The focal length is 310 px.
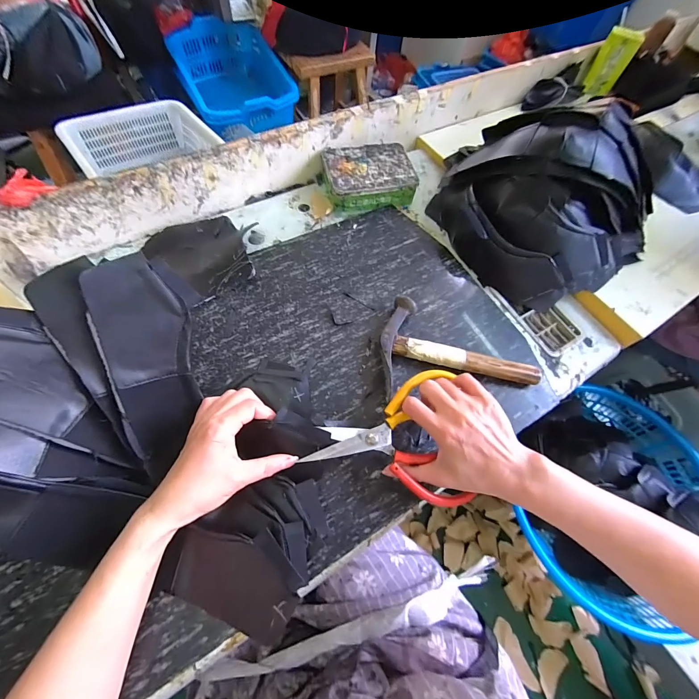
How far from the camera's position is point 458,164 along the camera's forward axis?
558mm

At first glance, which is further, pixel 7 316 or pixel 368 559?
pixel 368 559

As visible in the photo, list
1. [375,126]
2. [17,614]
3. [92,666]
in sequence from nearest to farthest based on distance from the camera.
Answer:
[92,666]
[17,614]
[375,126]

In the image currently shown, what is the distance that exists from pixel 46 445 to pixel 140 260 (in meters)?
0.18

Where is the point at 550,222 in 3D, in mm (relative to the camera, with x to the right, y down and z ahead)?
(285, -180, 442)

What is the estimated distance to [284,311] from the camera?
426 millimetres

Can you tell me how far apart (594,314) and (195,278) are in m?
0.61

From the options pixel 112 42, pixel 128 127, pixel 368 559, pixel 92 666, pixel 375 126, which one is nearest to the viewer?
pixel 92 666

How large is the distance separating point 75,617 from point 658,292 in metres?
0.80

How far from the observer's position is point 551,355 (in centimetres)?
45.9

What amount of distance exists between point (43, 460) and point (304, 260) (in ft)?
1.19

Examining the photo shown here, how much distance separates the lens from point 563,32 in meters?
1.54

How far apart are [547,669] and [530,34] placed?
108.39 inches

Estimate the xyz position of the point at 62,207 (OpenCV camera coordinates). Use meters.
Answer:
(-0.380, -0.187, 0.411)

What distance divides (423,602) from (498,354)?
0.34 m

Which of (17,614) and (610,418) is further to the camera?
(610,418)

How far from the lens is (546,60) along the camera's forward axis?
69.0 cm

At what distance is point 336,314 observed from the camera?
1.416 feet

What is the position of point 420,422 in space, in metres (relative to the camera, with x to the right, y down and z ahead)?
(0.071, 0.073, 0.312)

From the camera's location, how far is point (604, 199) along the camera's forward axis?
44.4 cm

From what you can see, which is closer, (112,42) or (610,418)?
(610,418)

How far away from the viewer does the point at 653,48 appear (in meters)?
0.80

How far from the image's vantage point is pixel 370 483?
13.53 inches
